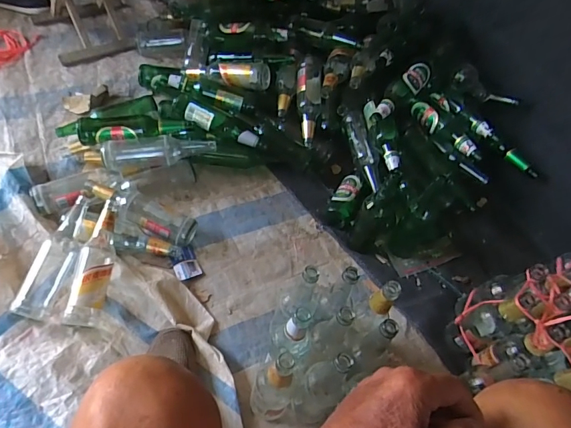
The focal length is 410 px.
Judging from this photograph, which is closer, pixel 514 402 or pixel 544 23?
pixel 514 402

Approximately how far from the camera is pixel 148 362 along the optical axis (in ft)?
1.025

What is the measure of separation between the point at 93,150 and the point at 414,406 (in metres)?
1.045

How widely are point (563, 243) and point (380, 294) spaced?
0.678 metres

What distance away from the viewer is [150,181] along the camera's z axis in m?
1.058

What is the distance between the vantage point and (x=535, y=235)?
1.161 m

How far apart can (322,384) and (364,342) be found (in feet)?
0.338

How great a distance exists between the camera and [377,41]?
4.104 ft

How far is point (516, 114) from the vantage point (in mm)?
1126

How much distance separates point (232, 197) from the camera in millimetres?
1091

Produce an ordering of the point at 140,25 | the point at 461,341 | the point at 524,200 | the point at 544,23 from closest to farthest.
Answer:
the point at 461,341 → the point at 544,23 → the point at 524,200 → the point at 140,25

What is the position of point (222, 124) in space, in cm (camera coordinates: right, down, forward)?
(-17.4, -24.5, 111.8)

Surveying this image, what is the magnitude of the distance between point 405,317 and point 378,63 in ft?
2.234

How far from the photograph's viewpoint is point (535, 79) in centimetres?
105.7

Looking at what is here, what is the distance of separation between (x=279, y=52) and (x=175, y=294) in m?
0.835

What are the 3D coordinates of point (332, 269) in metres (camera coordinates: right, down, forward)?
(0.115, 0.135, 0.997)

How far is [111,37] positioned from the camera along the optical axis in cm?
147.3

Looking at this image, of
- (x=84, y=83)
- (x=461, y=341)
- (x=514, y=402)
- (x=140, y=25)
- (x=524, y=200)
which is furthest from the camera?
(x=140, y=25)

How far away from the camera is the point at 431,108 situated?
112.1cm

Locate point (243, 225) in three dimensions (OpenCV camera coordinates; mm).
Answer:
(-107, 30, 1041)

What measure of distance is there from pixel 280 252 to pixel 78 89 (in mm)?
854

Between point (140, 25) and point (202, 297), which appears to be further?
point (140, 25)

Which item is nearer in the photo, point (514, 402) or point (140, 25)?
point (514, 402)
